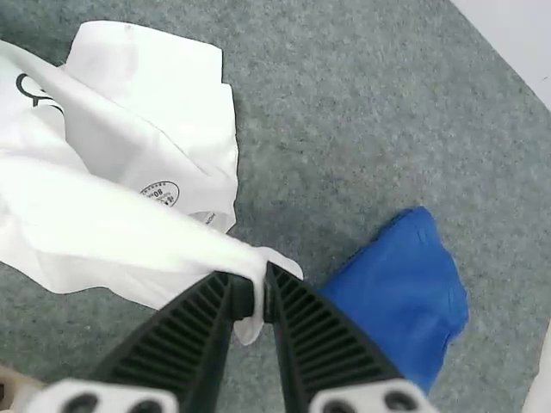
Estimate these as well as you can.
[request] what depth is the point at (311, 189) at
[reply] Around 352 millimeters.
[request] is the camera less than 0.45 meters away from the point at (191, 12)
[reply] yes
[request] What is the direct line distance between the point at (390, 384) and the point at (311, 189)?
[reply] I get 280 millimeters.
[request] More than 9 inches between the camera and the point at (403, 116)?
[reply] yes
